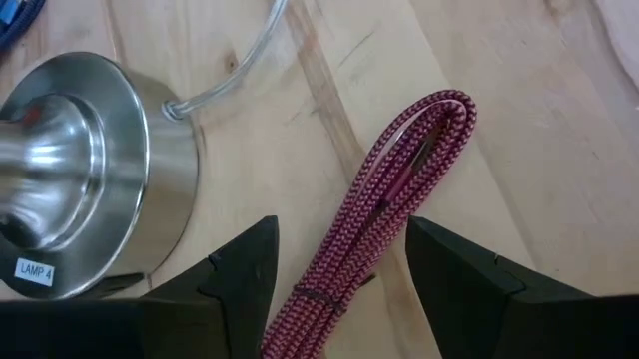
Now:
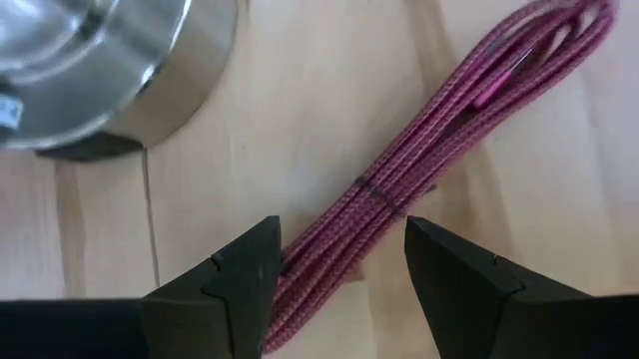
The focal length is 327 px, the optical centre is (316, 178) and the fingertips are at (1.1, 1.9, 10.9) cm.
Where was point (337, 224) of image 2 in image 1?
[288, 326]
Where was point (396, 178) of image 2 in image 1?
[331, 274]
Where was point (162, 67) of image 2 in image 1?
[144, 195]
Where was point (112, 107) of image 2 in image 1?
[115, 253]
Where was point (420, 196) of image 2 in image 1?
[357, 289]
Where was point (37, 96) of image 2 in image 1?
[65, 257]
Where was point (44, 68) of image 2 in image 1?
[70, 234]
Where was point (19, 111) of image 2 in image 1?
[52, 272]
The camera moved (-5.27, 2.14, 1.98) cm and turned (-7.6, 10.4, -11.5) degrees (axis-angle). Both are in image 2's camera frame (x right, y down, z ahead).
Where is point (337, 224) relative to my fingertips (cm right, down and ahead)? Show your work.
Match in image 1: (288, 326)
Lens distortion: small
With the camera's turn undone = (288, 326) rotated by (7.6, -10.4, 11.5) degrees = (205, 267)
Shift in x = 205 - 337 = -132 px
Pixels from centre = 205 - 316 = -111 px
Depth = (focal length × move right - pixels from centre × move ahead) / shift = (327 × (-5.27) - (-111) × 1.98) / (-132) = (-1723.29 - (-219.78)) / (-132) = -1503.51 / (-132) = 11.4 cm
Right of the camera = (x - centre x) × depth / focal length = (337 - 316) × 11.4 / 327 = 0.7 cm
Down from the camera = (y - centre y) × depth / focal length = (224 - 178) × 11.4 / 327 = 1.6 cm
Offset = (right, down, depth) - fingertips = (0.7, 1.6, 11.4) - (1.1, 1.9, 10.9) = (-0.4, -0.3, 0.5) cm
Between the fingers? maybe
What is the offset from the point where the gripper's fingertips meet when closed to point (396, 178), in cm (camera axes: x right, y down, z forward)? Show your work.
Match in image 1: (331, 274)
Lens distortion: small
With the camera's turn undone = (331, 274) rotated by (7.6, -10.4, 11.5) degrees = (257, 225)
Shift in x = 257 - 396 = -139 px
Pixels from centre = 257 - 316 = -59 px
Depth = (focal length × move right - pixels from centre × move ahead) / shift = (327 × (-5.27) - (-59) × 1.98) / (-139) = (-1723.29 - (-116.82)) / (-139) = -1606.47 / (-139) = 11.6 cm
Right of the camera = (x - centre x) × depth / focal length = (396 - 316) × 11.6 / 327 = 2.8 cm
Down from the camera = (y - centre y) × depth / focal length = (178 - 178) × 11.6 / 327 = 0.0 cm
Offset = (right, down, depth) - fingertips = (2.8, 0.0, 11.6) - (1.1, 1.9, 10.9) = (1.7, -1.9, 0.7) cm
Between the fingers? maybe
